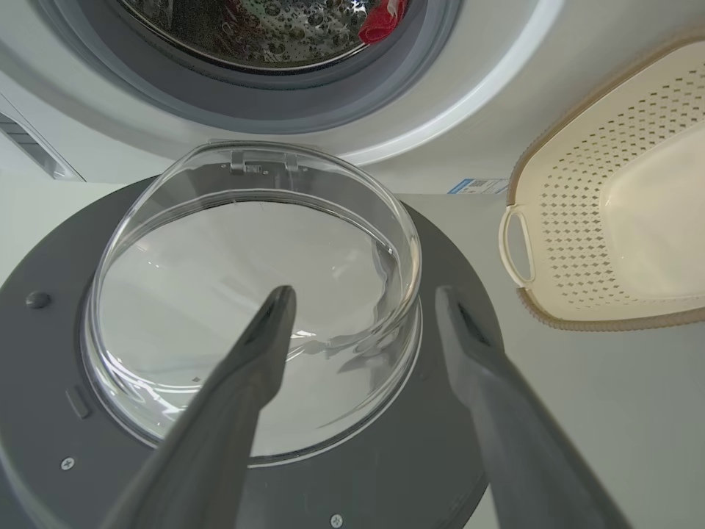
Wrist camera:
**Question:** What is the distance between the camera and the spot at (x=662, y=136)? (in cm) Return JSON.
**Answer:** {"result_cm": 37.0}

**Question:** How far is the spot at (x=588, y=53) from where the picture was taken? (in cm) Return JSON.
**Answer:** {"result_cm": 32.7}

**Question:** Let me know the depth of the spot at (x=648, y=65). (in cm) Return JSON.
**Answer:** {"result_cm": 32.2}

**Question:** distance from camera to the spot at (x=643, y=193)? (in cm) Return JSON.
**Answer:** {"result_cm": 40.0}

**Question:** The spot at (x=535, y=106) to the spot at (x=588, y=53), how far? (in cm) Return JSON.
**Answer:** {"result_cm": 7.7}

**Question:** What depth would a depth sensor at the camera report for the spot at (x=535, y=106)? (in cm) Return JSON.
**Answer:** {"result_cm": 40.2}

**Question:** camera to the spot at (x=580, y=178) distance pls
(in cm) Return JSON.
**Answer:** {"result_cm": 41.9}

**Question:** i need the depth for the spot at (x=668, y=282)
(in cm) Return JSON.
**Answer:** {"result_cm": 37.9}

